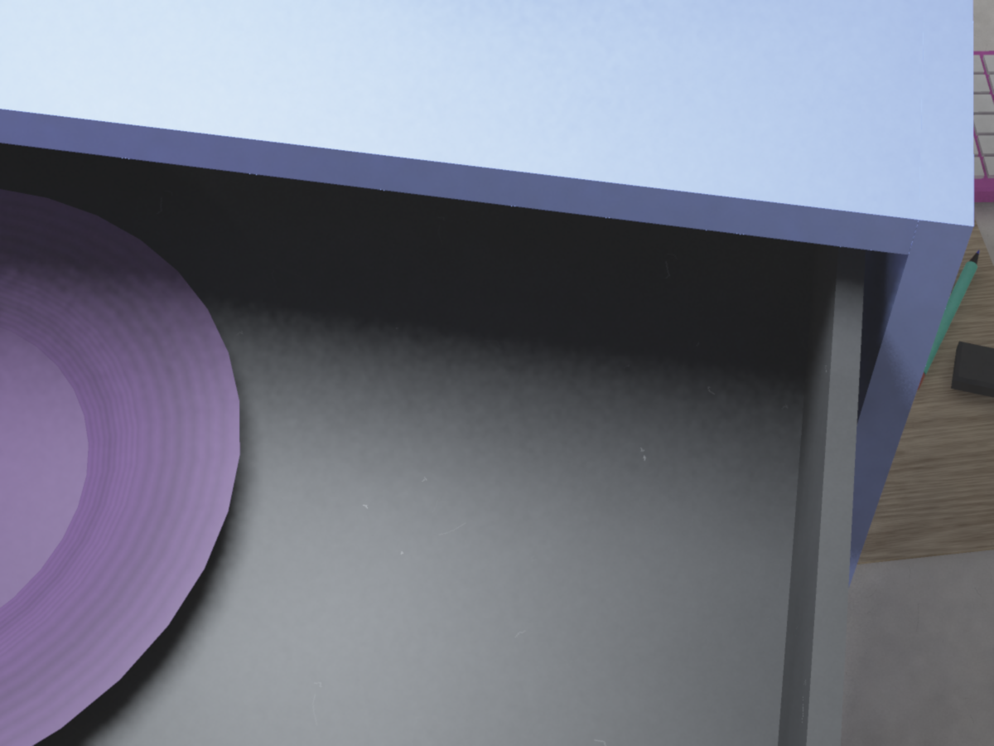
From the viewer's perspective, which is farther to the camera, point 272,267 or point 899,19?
point 272,267

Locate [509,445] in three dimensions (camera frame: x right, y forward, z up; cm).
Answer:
(0.4, 50.9, -2.3)

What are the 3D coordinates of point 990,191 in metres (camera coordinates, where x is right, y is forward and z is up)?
(0.313, 1.000, 0.115)

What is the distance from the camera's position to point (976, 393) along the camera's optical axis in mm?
918

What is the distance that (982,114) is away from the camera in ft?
3.405

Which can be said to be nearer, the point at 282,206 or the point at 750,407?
the point at 750,407

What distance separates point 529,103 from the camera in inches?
18.12

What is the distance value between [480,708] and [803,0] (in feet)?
0.773

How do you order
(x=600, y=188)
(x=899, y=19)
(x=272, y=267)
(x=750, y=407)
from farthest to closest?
(x=272, y=267)
(x=750, y=407)
(x=899, y=19)
(x=600, y=188)

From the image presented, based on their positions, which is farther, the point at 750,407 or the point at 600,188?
the point at 750,407

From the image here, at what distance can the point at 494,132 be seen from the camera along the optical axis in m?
0.453

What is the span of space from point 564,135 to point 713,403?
0.115 meters

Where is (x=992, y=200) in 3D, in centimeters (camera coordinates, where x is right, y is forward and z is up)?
(31.7, 100.7, 11.0)

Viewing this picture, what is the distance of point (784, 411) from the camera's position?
0.516 metres

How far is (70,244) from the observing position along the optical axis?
54.6cm

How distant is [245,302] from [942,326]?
0.530 metres

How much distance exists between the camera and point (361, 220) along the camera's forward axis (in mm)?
568

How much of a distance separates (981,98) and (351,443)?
0.679 meters

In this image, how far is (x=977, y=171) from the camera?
1.003 meters

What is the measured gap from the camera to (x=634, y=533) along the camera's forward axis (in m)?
0.489

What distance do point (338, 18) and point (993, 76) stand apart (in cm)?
69.3

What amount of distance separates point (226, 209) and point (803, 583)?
25.6 cm

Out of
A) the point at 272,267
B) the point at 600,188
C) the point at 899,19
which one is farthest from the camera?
the point at 272,267
